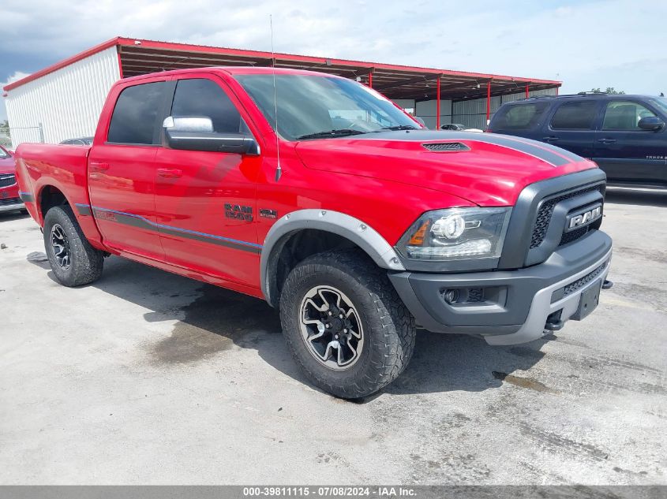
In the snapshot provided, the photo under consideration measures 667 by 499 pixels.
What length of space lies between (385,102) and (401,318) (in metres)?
2.09

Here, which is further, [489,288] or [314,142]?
[314,142]

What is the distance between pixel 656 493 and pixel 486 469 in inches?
25.9

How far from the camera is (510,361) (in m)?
3.44

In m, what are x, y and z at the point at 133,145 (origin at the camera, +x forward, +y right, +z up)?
(4.18, -1.54, 0.80)

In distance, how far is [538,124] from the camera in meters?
9.73

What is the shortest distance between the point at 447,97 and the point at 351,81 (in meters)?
36.2

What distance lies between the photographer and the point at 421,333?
3904mm

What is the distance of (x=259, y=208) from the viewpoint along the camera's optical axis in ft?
10.4

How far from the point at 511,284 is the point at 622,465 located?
91 centimetres

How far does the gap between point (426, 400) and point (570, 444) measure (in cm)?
75

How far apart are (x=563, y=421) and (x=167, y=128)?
8.97ft

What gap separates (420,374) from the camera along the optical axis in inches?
130

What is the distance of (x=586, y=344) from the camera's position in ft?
12.0

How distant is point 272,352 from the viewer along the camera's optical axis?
3670 millimetres

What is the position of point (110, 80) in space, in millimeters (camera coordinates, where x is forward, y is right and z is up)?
(15164, -6236, 4733)

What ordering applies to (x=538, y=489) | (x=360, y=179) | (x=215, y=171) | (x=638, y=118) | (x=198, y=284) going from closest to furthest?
(x=538, y=489)
(x=360, y=179)
(x=215, y=171)
(x=198, y=284)
(x=638, y=118)

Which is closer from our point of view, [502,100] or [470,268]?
[470,268]

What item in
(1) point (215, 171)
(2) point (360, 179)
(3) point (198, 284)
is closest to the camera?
(2) point (360, 179)

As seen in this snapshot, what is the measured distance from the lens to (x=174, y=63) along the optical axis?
18.6 m

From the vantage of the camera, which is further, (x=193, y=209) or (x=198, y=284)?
(x=198, y=284)

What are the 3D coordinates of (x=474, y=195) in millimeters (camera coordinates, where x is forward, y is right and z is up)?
(2475, 642, 249)

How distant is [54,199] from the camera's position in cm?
549
